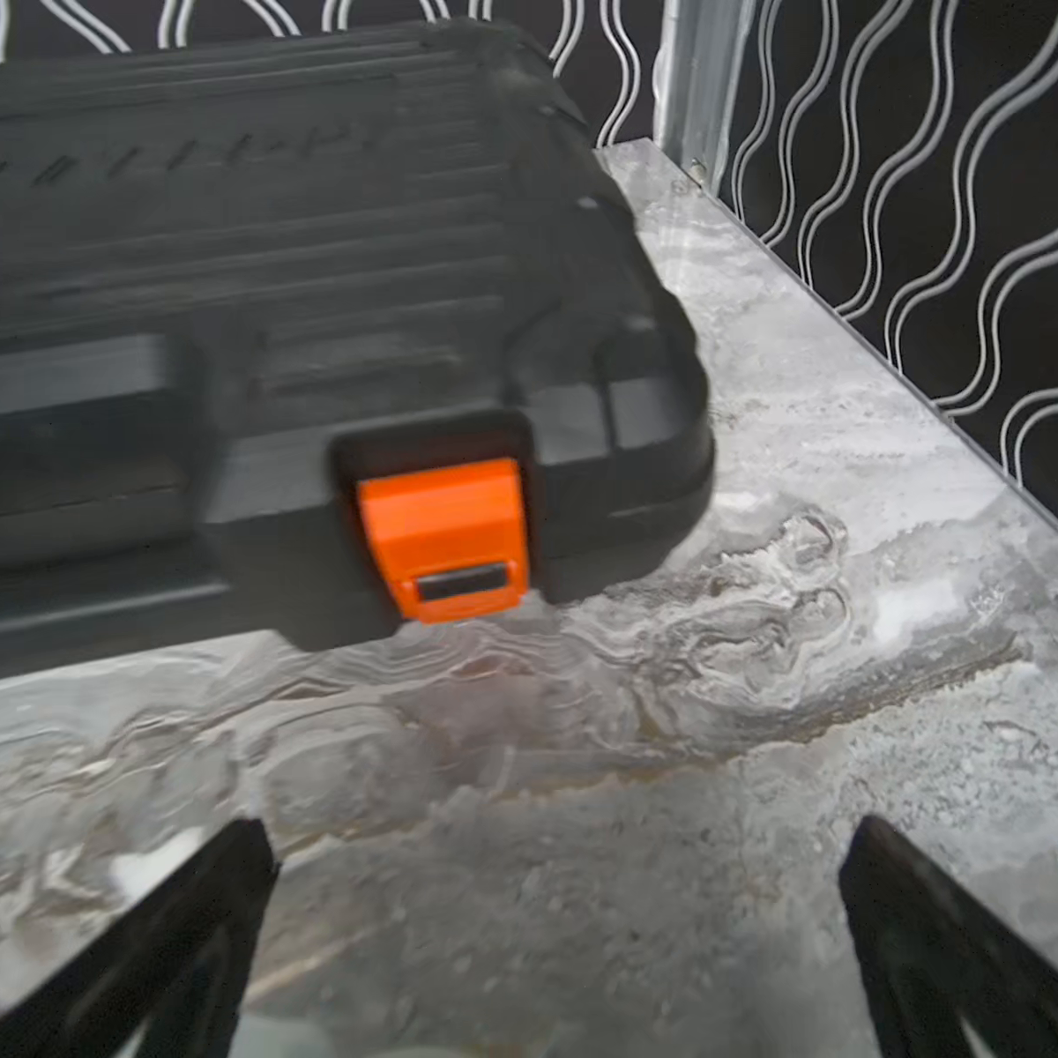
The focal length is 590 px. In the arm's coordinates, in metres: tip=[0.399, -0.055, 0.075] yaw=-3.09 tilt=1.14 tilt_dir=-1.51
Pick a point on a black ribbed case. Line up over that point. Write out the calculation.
Black ribbed case: at (155, 321)
Spot straight below the gripper: (569, 919)
Gap right in the image ≈ -0.105 m
Gap up in the image ≈ 0.110 m
Image right, in the arm's axes = (cos(yaw), sin(yaw)) = (cos(-3.09), sin(-3.09)) = (-0.999, -0.052)
Image up, in the arm's axes = (-sin(yaw), cos(yaw)) = (0.052, -0.999)
Move = gap right × image right + gap up × image up = -0.105 × (-0.999, -0.052) + 0.110 × (0.052, -0.999) = (0.111, -0.104) m
Goal = tip + move = (0.399, -0.055) + (0.111, -0.104) = (0.510, -0.159) m
Length of the move = √(0.111² + (-0.104)²) = 0.152 m
Lined up before the move (within 0.02 m)? 0.152 ≥ 0.02, so no
